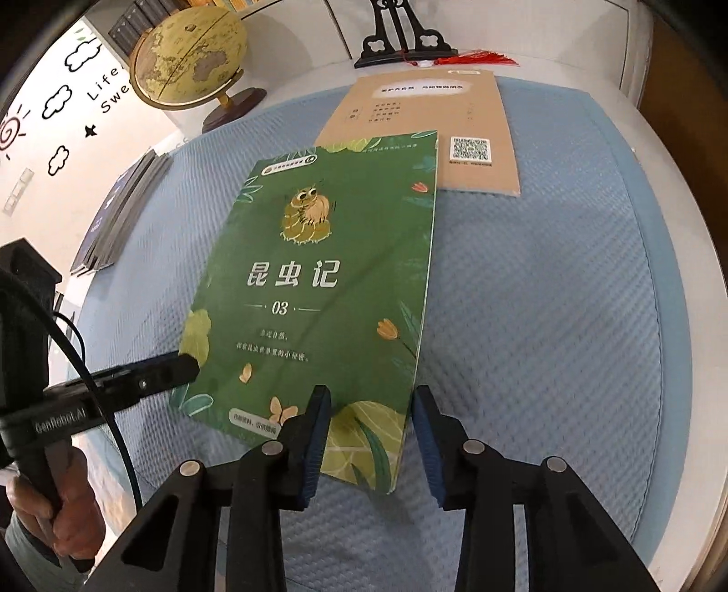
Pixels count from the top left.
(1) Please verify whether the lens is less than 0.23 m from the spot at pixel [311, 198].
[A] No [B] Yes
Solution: B
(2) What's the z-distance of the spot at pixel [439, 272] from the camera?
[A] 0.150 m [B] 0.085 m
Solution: A
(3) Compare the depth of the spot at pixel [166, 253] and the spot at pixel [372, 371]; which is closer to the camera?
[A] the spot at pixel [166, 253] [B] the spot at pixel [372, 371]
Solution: B
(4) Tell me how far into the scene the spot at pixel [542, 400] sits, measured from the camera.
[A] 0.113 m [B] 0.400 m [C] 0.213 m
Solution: A
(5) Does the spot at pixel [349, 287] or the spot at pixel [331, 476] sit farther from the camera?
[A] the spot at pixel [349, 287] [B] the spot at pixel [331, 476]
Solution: A
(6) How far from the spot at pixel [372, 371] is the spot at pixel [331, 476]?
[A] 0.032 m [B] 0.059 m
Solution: B
